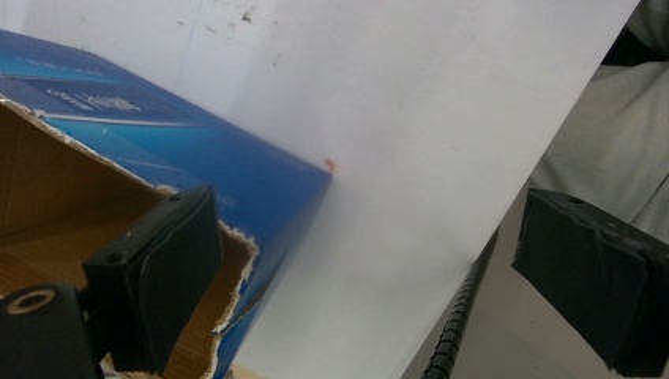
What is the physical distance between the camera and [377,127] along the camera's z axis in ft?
0.908

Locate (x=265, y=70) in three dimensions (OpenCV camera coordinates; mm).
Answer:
(-57, -98, 281)

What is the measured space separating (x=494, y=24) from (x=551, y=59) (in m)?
0.049

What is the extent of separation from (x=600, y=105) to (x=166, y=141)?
418 millimetres

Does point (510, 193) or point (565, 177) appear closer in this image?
point (510, 193)

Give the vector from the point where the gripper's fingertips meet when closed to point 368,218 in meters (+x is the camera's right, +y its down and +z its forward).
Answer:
(0.019, 0.017, 0.180)

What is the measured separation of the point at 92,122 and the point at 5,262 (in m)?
0.098

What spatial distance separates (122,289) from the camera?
0.194 feet

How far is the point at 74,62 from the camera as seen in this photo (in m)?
0.238

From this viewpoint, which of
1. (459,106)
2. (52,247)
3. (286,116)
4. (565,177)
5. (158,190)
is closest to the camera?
(158,190)

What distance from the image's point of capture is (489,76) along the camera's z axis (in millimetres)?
257

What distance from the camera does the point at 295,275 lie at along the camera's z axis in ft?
1.034

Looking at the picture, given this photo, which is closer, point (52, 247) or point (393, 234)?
point (52, 247)

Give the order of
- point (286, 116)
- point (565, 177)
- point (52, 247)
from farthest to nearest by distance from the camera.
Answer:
point (565, 177) → point (286, 116) → point (52, 247)

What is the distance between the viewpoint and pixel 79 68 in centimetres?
22.7

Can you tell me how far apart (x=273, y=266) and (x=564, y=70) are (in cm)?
24.7

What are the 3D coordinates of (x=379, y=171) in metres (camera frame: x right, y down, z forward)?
(0.037, -0.015, 0.284)

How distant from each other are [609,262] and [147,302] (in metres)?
0.089

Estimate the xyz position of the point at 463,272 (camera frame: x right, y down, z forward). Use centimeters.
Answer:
(10.9, 7.0, 29.1)

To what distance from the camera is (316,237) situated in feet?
0.998

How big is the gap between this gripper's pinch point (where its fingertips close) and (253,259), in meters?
0.047

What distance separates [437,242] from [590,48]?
18.1cm

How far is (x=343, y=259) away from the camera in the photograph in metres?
0.305

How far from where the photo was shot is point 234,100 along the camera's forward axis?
0.952 feet

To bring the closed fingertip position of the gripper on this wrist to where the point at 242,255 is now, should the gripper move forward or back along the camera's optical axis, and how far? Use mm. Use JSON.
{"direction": "forward", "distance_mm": 18}

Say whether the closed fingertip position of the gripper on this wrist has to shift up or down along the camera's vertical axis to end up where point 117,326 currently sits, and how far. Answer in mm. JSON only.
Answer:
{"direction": "down", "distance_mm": 17}

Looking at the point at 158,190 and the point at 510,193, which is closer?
the point at 158,190
